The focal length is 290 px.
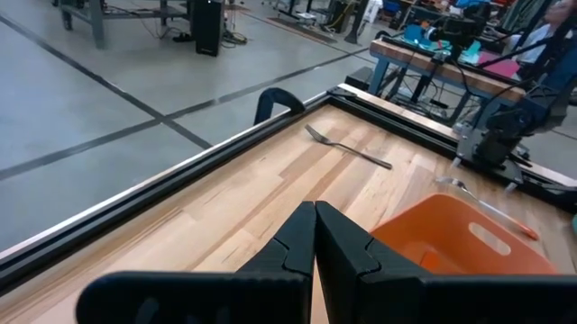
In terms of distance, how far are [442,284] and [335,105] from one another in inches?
27.10

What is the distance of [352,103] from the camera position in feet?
2.271

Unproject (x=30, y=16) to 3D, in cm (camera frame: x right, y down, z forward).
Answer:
(-279.6, -159.1, 311.5)

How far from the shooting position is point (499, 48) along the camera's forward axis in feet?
5.480

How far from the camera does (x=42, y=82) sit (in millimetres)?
2153

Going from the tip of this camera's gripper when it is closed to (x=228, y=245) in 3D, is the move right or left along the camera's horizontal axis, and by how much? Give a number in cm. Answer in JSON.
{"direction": "left", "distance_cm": 7.9}

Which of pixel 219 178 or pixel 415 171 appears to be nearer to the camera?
pixel 219 178

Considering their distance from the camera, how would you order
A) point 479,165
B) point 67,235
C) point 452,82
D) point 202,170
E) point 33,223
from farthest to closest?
point 452,82
point 33,223
point 479,165
point 202,170
point 67,235

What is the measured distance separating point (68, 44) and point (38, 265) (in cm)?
338.2

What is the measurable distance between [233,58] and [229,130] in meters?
1.605

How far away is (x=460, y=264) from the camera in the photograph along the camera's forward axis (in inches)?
13.87

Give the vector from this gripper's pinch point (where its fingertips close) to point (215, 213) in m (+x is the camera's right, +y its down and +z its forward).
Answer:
(-0.101, 0.041, 0.246)

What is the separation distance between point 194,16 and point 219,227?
339.6 cm

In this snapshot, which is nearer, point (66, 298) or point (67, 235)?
point (66, 298)

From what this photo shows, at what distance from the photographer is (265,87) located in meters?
2.934

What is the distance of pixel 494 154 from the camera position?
0.573 m

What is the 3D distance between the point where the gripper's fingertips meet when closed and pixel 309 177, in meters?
0.347

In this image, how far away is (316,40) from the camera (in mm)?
4925

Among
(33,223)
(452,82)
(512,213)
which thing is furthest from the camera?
(452,82)

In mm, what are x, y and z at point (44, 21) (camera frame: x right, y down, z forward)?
(-2643, -1544, 3112)

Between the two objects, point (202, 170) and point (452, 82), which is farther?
point (452, 82)

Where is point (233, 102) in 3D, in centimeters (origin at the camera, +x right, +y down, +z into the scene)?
(-50.0, -54.5, 255.4)

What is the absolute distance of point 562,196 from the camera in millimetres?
537

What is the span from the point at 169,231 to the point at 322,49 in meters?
4.721

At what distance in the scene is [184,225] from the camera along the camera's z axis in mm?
331

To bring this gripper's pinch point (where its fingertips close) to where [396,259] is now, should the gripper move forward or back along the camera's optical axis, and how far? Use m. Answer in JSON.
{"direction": "back", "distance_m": 0.046}

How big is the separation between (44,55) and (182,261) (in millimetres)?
3160
